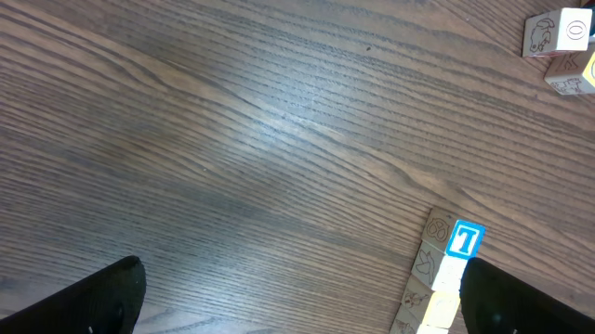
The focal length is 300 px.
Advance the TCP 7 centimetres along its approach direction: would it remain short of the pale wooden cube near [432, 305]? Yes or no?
yes
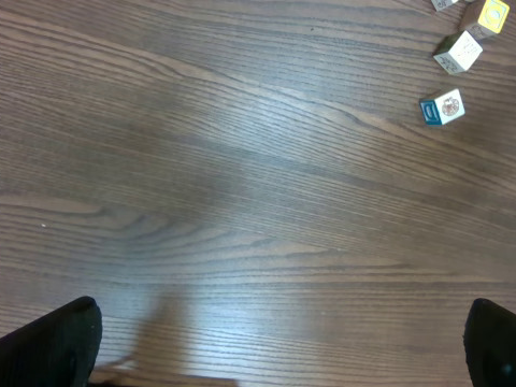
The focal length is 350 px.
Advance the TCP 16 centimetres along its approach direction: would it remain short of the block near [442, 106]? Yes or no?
yes
